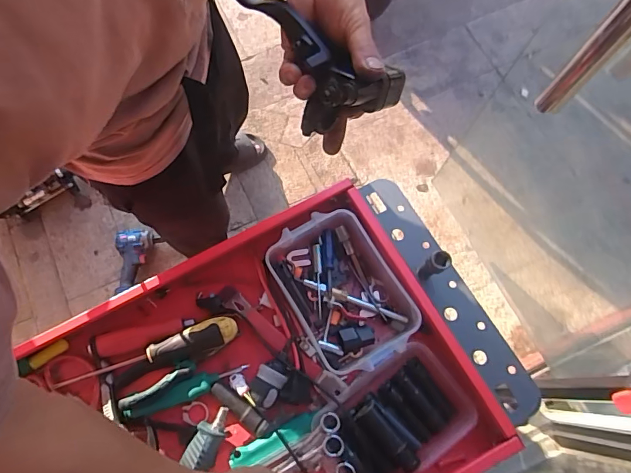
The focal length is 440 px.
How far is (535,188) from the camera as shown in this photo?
1.361 metres

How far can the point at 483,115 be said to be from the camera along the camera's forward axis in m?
1.409

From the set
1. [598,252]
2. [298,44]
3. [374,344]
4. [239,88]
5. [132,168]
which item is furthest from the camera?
[598,252]

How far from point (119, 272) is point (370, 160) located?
805mm

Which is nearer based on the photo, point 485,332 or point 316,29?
point 316,29

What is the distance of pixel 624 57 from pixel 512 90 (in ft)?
2.645

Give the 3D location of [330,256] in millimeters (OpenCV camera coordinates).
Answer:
(15, 26, 567)

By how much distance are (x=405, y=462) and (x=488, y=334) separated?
18.6cm

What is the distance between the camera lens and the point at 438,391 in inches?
20.77

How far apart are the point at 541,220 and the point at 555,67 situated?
46.8 cm

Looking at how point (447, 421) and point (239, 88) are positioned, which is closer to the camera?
point (447, 421)

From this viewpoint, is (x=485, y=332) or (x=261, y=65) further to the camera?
(x=261, y=65)

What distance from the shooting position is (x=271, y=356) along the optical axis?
1.715 ft

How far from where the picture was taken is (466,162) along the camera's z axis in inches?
54.44

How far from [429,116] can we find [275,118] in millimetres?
482

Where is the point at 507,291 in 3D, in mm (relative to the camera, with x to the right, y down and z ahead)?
(503, 149, 1244)

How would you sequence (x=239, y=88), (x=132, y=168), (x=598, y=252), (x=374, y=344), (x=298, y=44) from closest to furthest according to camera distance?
1. (x=298, y=44)
2. (x=132, y=168)
3. (x=374, y=344)
4. (x=239, y=88)
5. (x=598, y=252)

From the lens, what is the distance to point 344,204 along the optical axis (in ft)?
1.967

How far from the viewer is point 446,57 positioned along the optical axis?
1.458 metres

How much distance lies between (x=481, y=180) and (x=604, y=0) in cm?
68.2

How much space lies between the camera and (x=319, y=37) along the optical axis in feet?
1.235

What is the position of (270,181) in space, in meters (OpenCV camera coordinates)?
(-0.144, -0.161, 1.308)

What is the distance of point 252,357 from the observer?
526 millimetres
